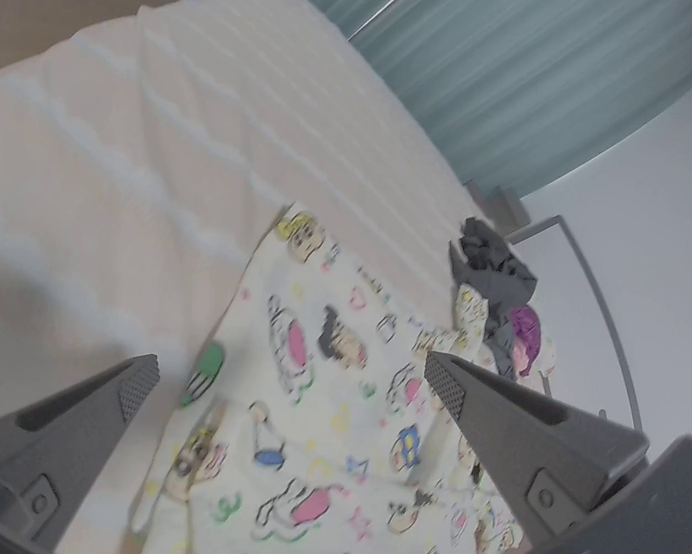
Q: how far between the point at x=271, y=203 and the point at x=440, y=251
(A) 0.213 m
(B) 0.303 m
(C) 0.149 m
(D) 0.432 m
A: D
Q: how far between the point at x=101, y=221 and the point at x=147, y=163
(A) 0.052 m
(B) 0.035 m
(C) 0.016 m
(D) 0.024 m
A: A
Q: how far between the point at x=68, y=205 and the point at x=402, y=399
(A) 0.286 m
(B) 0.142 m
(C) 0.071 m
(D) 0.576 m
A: A
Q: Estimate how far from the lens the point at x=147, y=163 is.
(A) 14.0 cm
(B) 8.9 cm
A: A
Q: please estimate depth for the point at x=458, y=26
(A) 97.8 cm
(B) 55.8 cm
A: A
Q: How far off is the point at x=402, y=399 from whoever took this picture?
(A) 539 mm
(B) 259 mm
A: B
